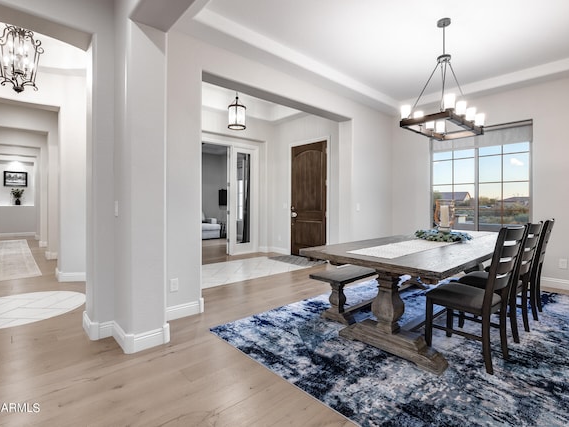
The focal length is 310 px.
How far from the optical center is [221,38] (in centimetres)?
312

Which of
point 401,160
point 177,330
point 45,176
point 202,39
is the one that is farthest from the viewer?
point 45,176

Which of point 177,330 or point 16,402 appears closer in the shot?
point 16,402

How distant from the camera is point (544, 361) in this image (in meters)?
2.08

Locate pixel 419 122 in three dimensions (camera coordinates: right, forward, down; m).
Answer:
(1.32, 2.99, -0.89)

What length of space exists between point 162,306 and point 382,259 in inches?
65.9

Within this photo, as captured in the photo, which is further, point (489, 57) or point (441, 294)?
point (489, 57)

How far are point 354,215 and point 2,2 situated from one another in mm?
4328

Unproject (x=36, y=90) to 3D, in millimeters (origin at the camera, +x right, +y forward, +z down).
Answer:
(-3327, 4204, -1650)

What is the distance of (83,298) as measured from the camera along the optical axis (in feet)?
11.7

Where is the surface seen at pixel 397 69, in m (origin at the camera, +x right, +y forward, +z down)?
(1.52, 4.12, -1.93)

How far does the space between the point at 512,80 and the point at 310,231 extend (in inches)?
157

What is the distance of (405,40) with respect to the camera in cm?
339

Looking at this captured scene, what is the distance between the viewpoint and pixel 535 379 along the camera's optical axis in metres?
1.87

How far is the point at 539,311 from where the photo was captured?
10.1 feet

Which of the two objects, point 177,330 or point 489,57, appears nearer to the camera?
point 177,330

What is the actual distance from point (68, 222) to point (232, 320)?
3.26m

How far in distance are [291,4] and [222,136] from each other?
11.9 feet

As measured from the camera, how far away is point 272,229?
22.9 feet

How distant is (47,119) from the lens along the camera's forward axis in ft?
18.7

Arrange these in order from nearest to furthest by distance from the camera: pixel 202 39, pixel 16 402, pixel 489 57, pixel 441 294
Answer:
1. pixel 16 402
2. pixel 441 294
3. pixel 202 39
4. pixel 489 57

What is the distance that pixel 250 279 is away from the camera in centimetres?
441

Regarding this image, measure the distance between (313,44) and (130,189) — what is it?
8.56 ft
